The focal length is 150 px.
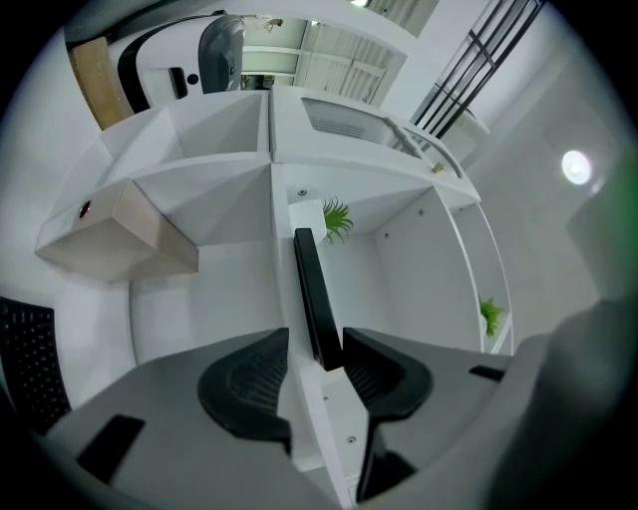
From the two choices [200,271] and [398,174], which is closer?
[398,174]

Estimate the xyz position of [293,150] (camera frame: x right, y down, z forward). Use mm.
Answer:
(-29, -124, 158)

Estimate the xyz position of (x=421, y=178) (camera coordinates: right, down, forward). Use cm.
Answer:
(19.4, -14.4, 23.5)

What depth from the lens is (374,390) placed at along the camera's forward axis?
0.061 m

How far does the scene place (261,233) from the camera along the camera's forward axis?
0.322 meters

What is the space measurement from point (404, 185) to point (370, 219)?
0.426 feet

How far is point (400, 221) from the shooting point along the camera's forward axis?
0.363 meters

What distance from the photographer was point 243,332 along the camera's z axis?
324mm

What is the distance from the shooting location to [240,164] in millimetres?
152

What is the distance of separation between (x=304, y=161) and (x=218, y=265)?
13.28 inches

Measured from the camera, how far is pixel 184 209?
0.185m

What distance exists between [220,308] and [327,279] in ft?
0.927

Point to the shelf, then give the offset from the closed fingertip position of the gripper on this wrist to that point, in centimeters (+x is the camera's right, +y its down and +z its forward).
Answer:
[283, 239], offset (-4.0, -6.7, 2.5)

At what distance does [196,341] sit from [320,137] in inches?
19.69

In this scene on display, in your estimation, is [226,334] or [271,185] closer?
[271,185]

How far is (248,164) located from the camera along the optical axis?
0.155 metres

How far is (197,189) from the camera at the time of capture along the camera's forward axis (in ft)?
0.532

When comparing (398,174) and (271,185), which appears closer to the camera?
(271,185)
